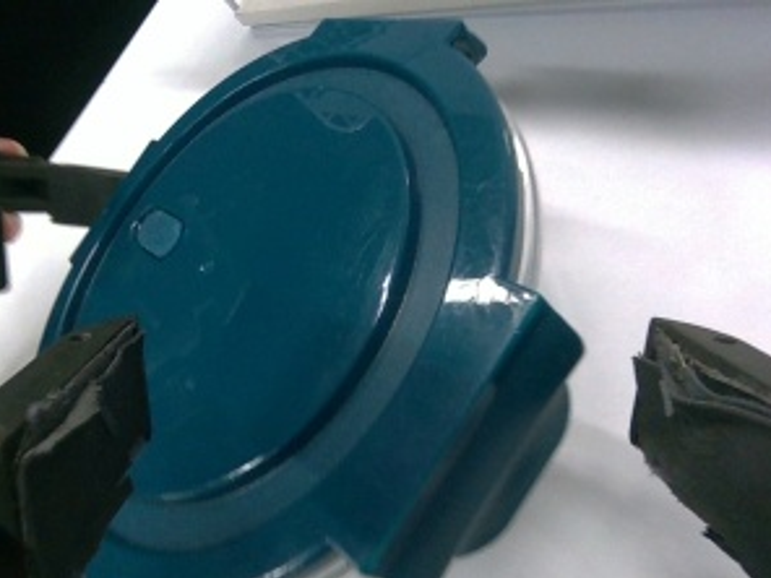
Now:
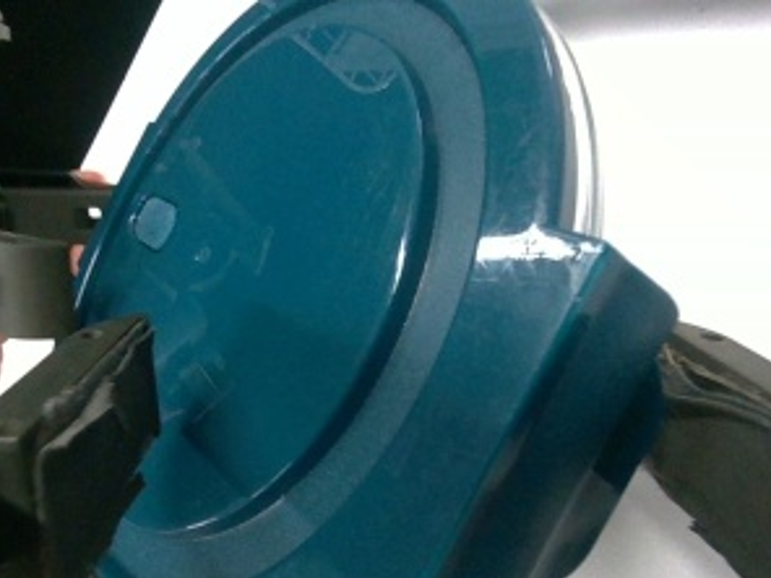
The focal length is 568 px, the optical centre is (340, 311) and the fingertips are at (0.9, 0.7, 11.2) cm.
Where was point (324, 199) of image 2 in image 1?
[322, 234]
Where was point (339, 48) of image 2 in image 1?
[340, 110]
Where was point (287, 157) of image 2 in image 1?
[290, 195]
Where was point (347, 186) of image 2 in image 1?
[343, 227]
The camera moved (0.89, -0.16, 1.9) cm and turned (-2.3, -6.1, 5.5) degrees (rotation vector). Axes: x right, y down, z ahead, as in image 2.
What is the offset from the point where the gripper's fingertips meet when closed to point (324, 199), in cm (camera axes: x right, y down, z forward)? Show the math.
Match in image 1: (322, 234)
Lens distortion: small
Corrected for the turn = (322, 234) rotated by (2.3, 6.1, -5.5) degrees = (374, 210)
Shift in x = 374 - 324 = 50 px
Pixels from centre = 374 - 340 = 34 px
Depth = (focal length * move right - pixels from centre * move ahead) / shift = (568 * 0.89 - 34 * 1.9) / 50 = (505.52 - 64.6) / 50 = 440.92 / 50 = 8.8 cm
Right of the camera = (x - centre x) * depth / focal length = (324 - 340) * 8.8 / 568 = -0.2 cm
Down from the camera = (y - centre y) * depth / focal length = (199 - 311) * 8.8 / 568 = -1.7 cm
From the fingertips = (right, down, depth) - fingertips = (-0.2, -1.7, 8.8) - (0.9, 0.7, 11.2) = (-1.1, -2.4, -2.4) cm
Between the fingers? no
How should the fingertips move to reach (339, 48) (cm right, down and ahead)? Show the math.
Match in image 1: (340, 110)
Lens distortion: small
Corrected for the turn = (340, 110) rotated by (2.3, 6.1, -5.5) degrees = (380, 81)
Shift in x = 380 - 339 = 41 px
Pixels from centre = 380 - 340 = 40 px
Depth = (focal length * move right - pixels from centre * move ahead) / shift = (568 * 0.89 - 40 * 1.9) / 41 = (505.52 - 76) / 41 = 429.52 / 41 = 10.5 cm
Right of the camera = (x - centre x) * depth / focal length = (339 - 340) * 10.5 / 568 = 0.0 cm
Down from the camera = (y - centre y) * depth / focal length = (48 - 311) * 10.5 / 568 = -4.9 cm
From the fingertips = (right, down, depth) - fingertips = (0.0, -4.9, 10.5) - (0.9, 0.7, 11.2) = (-0.9, -5.6, -0.7) cm
Between the fingers? no
